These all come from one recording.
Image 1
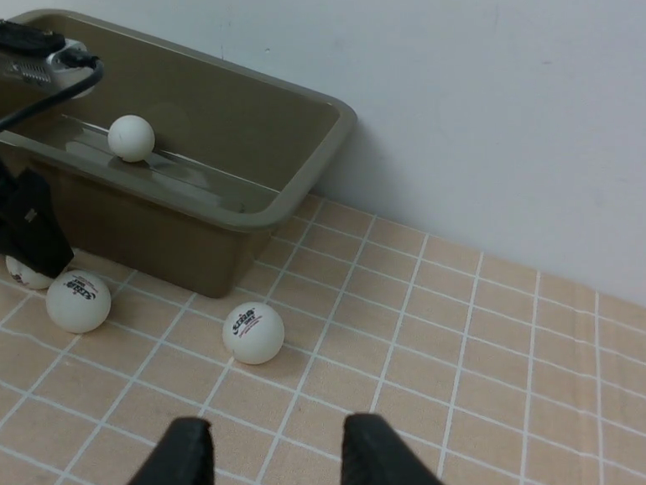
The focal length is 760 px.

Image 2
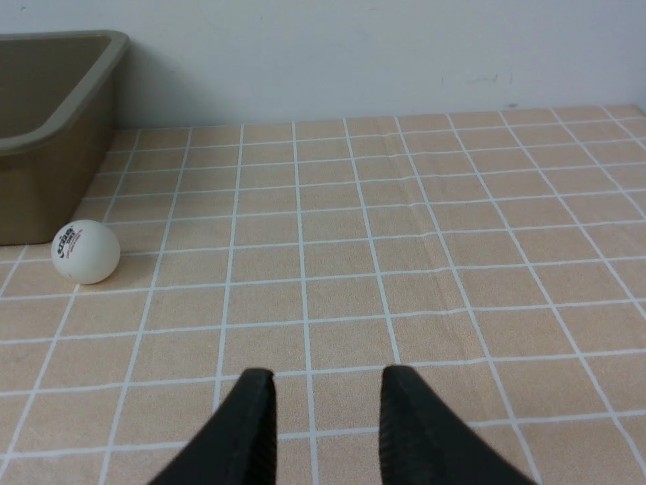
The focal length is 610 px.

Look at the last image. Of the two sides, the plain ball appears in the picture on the left.
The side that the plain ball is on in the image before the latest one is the left.
